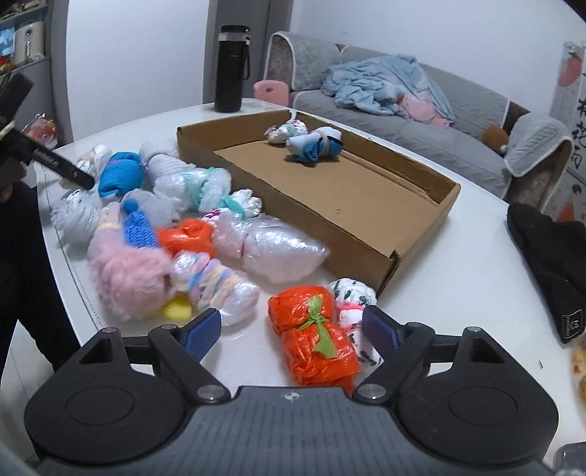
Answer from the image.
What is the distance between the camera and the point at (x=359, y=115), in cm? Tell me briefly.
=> Depth: 118.7 centimeters.
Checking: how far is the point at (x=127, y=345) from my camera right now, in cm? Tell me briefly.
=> Approximately 7.8 centimeters.
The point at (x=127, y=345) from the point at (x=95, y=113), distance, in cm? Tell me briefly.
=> approx 148.0 centimeters
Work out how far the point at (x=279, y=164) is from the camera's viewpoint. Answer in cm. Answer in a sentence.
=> The camera is 36.6 centimeters from the point at (x=279, y=164).
